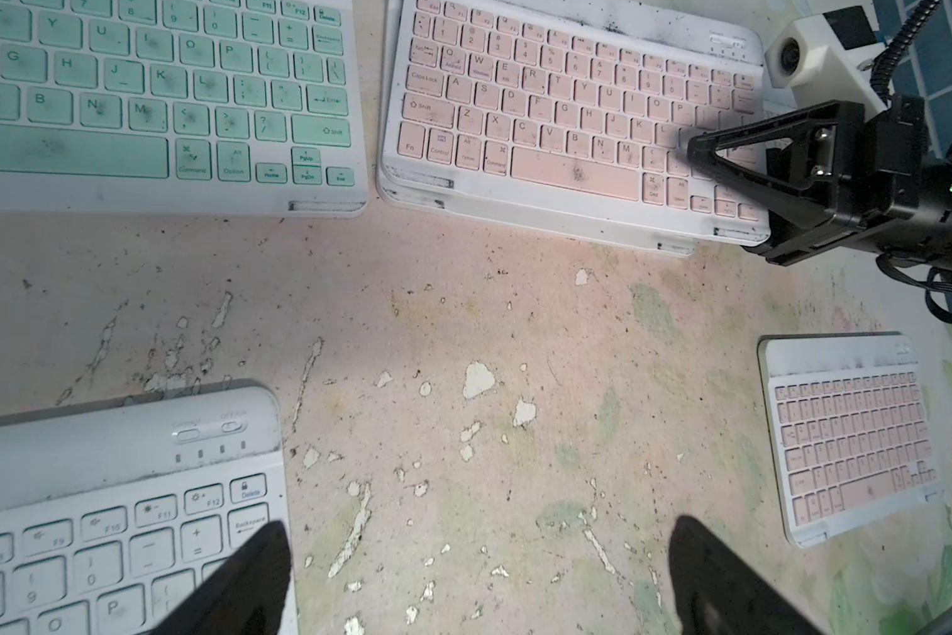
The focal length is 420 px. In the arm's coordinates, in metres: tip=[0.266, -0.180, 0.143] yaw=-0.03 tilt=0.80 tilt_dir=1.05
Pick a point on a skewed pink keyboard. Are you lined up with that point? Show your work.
Skewed pink keyboard: at (532, 104)
Going straight down, the gripper lands at: (370, 435)
Error right in the picture: about 0.084 m
Error up in the picture: about 0.178 m
Picture right, in the arm's axes = (cos(yaw), sin(yaw)) = (cos(-0.03), sin(-0.03)) = (1.000, -0.030)
Picture up, in the arm's axes = (-sin(yaw), cos(yaw)) = (0.030, 1.000)
Move = error right * picture right + error up * picture up = 0.084 * (1.000, -0.030) + 0.178 * (0.030, 1.000) = (0.089, 0.175) m
Target = tip + move = (0.266, -0.180) + (0.089, 0.175) = (0.355, -0.005) m
Distance to move = sqrt(0.089^2 + 0.175^2) = 0.196 m
Lined up (within 0.02 m)? 0.196 >= 0.02, so no
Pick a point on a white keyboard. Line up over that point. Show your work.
White keyboard: at (855, 460)
Going straight down, the gripper lands at: (370, 435)
Error right in the picture: about 0.415 m
Error up in the picture: about -0.044 m
Picture right, in the arm's axes = (cos(yaw), sin(yaw)) = (cos(-0.03), sin(-0.03)) = (1.000, -0.030)
Picture up, in the arm's axes = (-sin(yaw), cos(yaw)) = (0.030, 1.000)
Move = error right * picture right + error up * picture up = 0.415 * (1.000, -0.030) + (-0.044) * (0.030, 1.000) = (0.414, -0.056) m
Target = tip + move = (0.266, -0.180) + (0.414, -0.056) = (0.680, -0.236) m
Distance to move = sqrt(0.414^2 + (-0.056)^2) = 0.418 m
Lined up before the move (within 0.02 m)? 0.418 >= 0.02, so no
